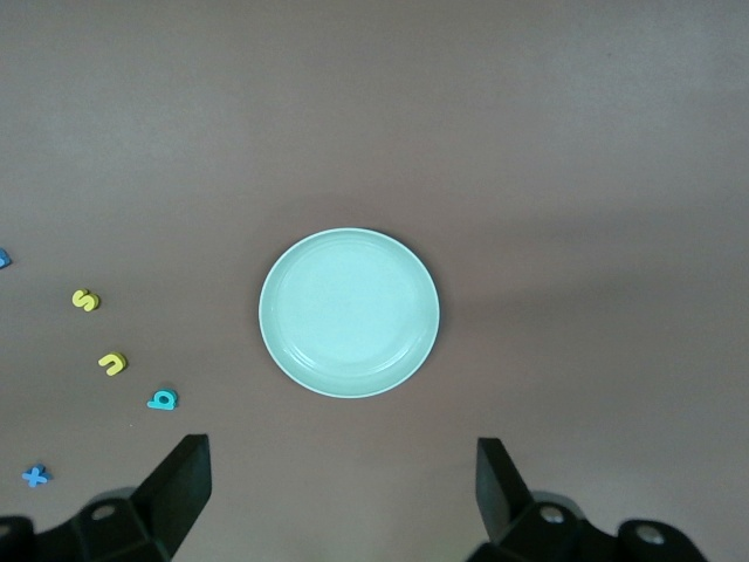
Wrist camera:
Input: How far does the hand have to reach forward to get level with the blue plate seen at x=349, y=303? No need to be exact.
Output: Around 0.36 meters to go.
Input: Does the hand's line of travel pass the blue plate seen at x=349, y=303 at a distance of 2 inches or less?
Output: Yep
